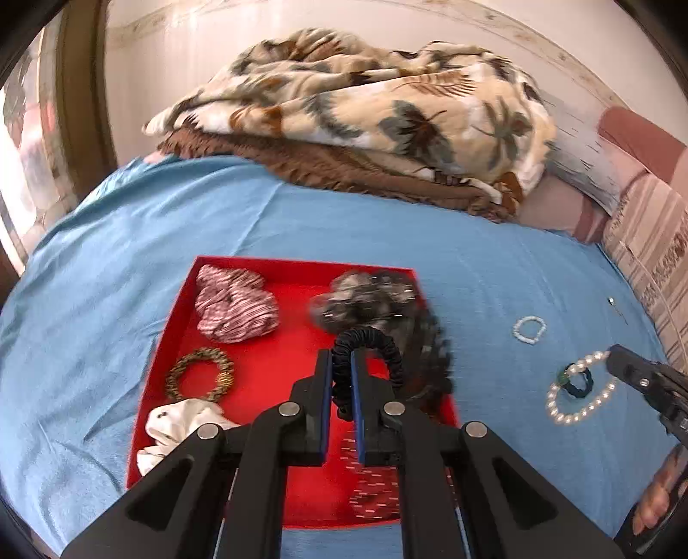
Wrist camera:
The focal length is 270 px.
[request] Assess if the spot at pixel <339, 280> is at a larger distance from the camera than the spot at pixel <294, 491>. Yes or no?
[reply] Yes.
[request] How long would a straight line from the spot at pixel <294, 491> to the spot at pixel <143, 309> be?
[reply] 23.6 cm.
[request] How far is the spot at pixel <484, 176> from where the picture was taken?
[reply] 45.3 cm.
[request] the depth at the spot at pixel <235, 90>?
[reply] 40.9 cm.
